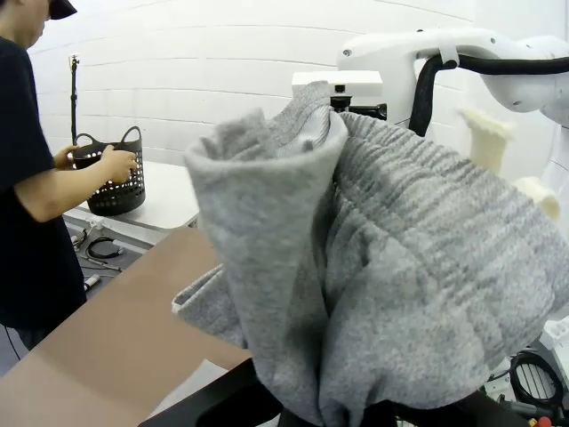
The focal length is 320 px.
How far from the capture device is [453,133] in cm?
149.3

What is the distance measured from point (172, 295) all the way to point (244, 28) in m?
1.534

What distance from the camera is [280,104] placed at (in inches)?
65.83

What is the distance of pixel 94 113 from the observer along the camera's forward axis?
197.1cm

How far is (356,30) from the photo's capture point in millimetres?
1455

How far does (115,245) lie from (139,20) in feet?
5.296

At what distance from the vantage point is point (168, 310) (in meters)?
0.590

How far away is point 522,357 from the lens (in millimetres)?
652

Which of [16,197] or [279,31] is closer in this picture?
[16,197]

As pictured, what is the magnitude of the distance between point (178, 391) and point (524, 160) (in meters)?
1.900

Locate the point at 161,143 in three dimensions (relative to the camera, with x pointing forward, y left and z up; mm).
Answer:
(1924, 783, 474)

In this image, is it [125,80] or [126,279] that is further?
[125,80]

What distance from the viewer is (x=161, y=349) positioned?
500mm

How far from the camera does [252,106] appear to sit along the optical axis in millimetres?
1710

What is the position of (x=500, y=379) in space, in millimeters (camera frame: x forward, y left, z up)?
(569, -518, -385)

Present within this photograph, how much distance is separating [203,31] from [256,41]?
343mm

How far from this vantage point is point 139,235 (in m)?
2.082

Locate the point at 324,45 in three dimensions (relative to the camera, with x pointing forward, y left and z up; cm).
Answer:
(151.8, -21.4, 90.4)

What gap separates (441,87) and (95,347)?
1.750 meters

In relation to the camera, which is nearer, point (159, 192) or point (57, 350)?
point (57, 350)

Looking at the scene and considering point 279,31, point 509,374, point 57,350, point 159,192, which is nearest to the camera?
point 57,350

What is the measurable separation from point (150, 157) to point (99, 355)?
1.742 m

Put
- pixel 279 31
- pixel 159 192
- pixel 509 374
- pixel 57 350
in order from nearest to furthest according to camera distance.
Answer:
pixel 57 350 → pixel 509 374 → pixel 159 192 → pixel 279 31
